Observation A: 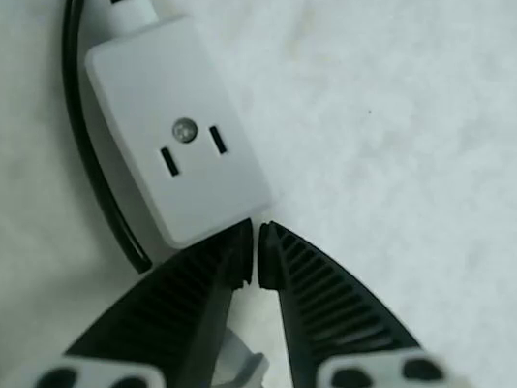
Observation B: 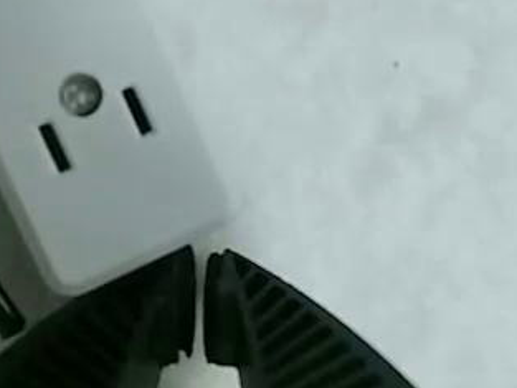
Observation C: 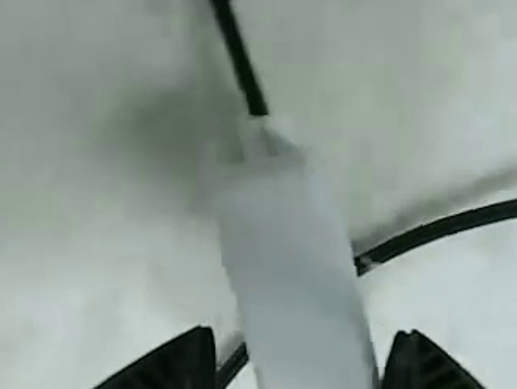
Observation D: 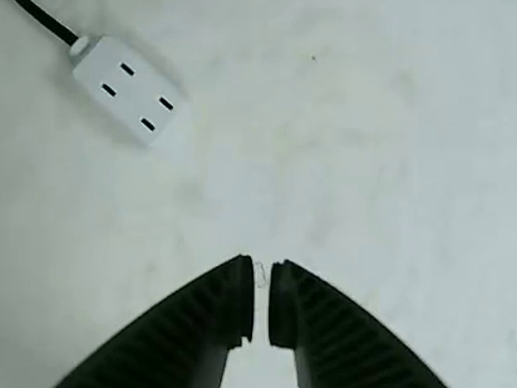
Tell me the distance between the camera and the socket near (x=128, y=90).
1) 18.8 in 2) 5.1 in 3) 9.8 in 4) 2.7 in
3)

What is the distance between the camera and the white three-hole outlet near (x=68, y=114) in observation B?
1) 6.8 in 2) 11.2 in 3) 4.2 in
3)

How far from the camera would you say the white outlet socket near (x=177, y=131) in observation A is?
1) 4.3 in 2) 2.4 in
1)

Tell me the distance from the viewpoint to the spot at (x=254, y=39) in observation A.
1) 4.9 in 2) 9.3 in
1)

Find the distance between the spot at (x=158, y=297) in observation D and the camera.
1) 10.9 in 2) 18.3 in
1)

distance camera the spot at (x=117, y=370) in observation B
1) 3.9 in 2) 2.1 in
1)

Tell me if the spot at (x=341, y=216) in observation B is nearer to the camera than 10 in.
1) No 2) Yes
2)

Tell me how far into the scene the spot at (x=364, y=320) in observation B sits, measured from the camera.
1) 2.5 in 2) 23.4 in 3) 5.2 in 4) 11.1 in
3)

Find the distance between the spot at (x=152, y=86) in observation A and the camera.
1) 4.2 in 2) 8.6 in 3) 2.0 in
1)

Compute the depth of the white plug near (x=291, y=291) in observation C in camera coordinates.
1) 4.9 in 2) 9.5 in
1)

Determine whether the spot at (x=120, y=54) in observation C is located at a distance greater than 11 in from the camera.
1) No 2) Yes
1)

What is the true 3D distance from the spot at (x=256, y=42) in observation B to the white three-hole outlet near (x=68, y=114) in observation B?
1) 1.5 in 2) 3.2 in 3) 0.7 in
1)

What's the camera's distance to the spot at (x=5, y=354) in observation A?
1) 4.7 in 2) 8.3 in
1)

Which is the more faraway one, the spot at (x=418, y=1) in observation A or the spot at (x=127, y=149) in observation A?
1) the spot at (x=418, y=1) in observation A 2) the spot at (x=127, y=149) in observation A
1)

